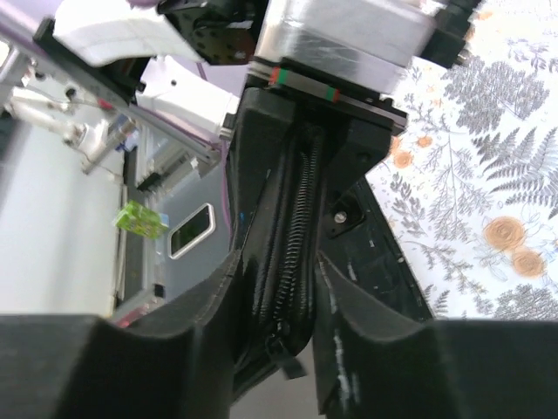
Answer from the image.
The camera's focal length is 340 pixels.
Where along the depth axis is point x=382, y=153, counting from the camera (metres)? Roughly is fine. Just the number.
0.15
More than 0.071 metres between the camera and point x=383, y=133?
Yes
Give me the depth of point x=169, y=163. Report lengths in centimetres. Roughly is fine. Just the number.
97
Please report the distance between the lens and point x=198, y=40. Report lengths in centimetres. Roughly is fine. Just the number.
25
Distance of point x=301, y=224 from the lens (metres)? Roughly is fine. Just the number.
0.13
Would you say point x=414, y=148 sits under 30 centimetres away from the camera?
No
